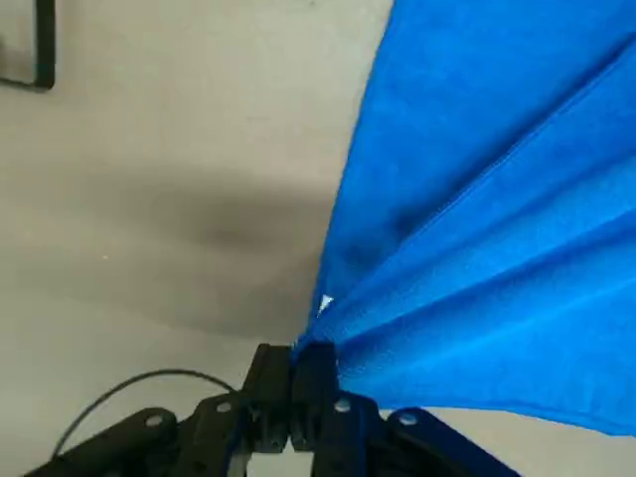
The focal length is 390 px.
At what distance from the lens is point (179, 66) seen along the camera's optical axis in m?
0.206

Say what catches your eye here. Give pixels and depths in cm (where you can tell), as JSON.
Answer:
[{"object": "gathered towel", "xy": [497, 199], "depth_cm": 22.0}, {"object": "small white tag", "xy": [325, 303]}]

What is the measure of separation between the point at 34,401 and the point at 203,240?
0.174 meters

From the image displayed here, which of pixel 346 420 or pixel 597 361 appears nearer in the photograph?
pixel 346 420

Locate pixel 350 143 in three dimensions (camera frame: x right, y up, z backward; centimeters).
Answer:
(1.7, 5.6, -21.8)

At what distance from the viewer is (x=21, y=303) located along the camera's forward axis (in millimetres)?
245

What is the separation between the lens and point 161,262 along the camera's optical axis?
238mm

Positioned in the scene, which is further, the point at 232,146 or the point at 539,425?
the point at 539,425

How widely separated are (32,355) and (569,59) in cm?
37.4

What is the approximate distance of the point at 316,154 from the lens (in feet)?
0.723

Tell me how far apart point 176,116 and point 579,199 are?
23.5cm

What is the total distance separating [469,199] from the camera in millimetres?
219

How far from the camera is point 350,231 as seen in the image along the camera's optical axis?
231 mm

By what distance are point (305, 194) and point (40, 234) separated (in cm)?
16.4

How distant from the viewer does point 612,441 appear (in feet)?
0.925

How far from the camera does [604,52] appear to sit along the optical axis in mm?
202

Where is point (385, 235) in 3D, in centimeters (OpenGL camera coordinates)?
(3.8, 0.5, -23.2)

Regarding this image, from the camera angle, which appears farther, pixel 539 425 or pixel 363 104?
pixel 539 425
